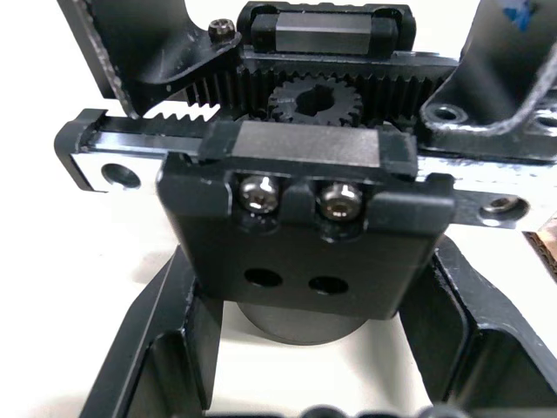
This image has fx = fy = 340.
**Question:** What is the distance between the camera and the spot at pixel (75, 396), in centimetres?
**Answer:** 8.8

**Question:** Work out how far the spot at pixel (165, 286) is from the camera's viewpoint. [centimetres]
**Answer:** 6.7

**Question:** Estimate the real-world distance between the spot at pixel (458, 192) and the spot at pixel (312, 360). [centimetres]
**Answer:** 5.9

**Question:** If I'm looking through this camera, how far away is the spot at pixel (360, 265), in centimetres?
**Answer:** 5.3

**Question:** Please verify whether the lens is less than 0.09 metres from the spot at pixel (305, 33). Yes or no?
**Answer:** Yes

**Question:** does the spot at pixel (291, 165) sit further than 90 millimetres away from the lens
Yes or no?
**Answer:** No

